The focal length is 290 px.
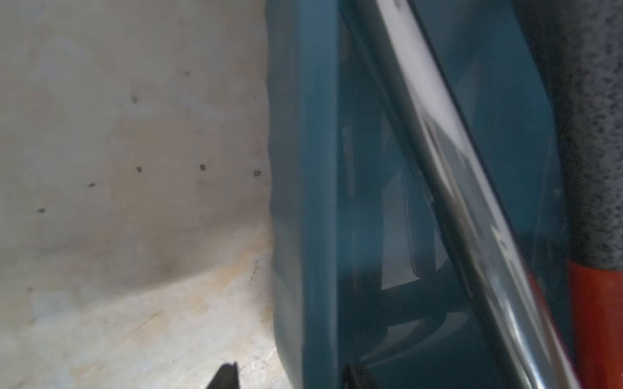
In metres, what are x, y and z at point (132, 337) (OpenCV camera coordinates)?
(-0.069, 0.052, 0.101)

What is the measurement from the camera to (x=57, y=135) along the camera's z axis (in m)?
0.085

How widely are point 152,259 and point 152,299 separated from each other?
1.5 centimetres

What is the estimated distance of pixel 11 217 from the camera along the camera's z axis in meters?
0.081

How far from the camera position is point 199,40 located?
101 mm

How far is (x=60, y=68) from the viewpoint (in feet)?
0.277

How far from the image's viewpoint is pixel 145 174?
0.097 metres

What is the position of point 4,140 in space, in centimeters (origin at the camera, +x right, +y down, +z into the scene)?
(-9.5, -1.6, 7.9)

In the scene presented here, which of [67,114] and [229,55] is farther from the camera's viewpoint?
[229,55]

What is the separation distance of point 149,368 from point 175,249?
47 mm

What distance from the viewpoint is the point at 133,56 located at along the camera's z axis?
0.305 feet

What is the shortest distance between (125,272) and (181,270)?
19mm

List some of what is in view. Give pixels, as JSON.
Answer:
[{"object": "storage box", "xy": [307, 162]}]

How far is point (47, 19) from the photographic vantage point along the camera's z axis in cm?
8.2

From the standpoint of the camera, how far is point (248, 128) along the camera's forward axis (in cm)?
11.3

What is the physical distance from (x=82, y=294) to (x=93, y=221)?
0.025 m
